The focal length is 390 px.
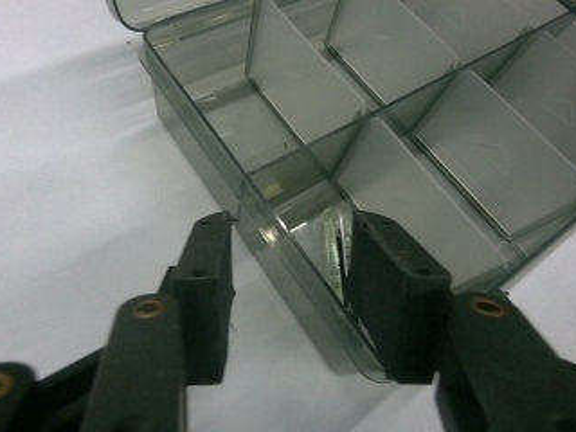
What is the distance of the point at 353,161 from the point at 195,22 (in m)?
0.07

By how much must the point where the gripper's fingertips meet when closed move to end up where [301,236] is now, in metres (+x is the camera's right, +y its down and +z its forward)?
(0.003, 0.000, 0.037)

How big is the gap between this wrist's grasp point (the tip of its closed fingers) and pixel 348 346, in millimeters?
33

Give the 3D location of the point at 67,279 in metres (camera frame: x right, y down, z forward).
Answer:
(-0.075, 0.022, 0.127)

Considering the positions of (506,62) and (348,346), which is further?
(506,62)

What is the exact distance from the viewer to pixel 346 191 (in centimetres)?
16.0

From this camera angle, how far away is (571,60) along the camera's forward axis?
16.6 centimetres

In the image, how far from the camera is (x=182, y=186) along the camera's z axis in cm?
15.2

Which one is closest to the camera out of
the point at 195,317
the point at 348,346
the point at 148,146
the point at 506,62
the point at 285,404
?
the point at 195,317

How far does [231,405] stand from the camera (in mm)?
122

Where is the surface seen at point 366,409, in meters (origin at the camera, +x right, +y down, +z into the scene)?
(0.025, 0.064, 0.130)

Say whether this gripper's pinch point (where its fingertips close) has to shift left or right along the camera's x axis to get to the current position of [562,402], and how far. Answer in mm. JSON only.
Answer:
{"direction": "right", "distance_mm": 31}

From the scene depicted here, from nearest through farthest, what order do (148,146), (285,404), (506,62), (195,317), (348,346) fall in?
(195,317) → (348,346) → (285,404) → (148,146) → (506,62)

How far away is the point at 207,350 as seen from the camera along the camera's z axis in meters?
0.07

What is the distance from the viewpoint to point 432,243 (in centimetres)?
13.3

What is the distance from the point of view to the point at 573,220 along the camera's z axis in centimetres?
12.6

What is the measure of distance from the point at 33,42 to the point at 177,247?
4.73 inches

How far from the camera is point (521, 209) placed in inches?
6.21

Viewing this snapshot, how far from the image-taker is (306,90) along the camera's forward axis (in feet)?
0.49

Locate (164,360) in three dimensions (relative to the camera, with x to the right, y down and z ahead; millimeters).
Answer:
(-18, 21, 55)

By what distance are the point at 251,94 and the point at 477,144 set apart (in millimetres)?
97

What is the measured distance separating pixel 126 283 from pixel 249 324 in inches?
1.75

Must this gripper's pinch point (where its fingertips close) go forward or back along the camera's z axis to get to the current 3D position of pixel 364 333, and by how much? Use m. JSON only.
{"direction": "back", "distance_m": 0.018}

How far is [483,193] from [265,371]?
11.5 centimetres

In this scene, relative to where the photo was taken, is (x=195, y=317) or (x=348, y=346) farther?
(x=348, y=346)

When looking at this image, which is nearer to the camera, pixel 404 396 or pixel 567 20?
pixel 404 396

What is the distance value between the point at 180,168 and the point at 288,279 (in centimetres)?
6.5
